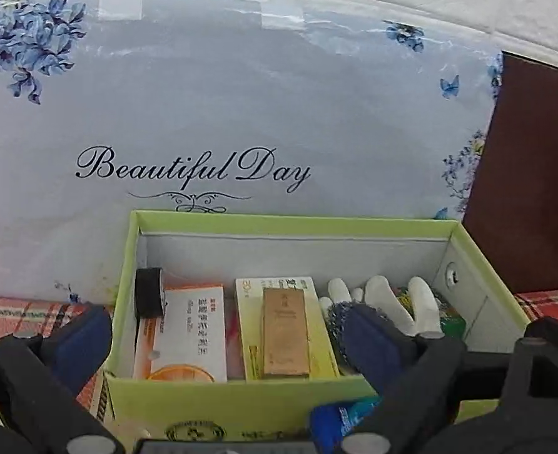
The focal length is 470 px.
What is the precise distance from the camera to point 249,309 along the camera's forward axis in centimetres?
35.9

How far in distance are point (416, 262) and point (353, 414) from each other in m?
0.202

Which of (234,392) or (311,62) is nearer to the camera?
(234,392)

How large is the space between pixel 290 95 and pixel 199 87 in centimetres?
6.3

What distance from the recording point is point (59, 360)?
0.322 ft

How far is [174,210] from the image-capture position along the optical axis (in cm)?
34.7

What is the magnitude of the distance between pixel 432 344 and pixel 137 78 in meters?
0.257

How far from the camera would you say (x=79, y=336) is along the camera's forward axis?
111 millimetres

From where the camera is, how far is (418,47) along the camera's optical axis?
0.312 meters

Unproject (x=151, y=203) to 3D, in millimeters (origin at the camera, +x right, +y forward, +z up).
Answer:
(-96, 340, 17)

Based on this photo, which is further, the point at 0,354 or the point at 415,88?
the point at 415,88

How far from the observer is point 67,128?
29.4 cm

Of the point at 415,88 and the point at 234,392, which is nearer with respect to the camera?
the point at 234,392

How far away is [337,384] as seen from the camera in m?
0.239

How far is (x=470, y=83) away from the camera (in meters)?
0.333

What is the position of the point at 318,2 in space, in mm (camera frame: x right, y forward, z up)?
(30, 299, 156)

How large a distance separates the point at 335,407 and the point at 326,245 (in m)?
0.162
